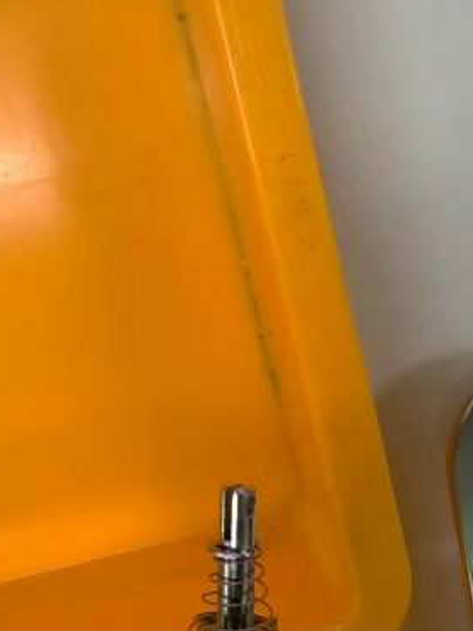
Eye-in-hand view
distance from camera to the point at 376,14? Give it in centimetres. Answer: 22.0 centimetres
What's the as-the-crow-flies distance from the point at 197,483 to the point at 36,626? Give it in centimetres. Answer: 7.3 centimetres
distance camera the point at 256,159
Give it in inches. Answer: 6.3 inches
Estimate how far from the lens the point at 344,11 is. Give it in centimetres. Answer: 21.9 centimetres
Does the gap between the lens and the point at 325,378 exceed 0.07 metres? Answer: yes
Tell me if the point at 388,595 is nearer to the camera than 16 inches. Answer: yes
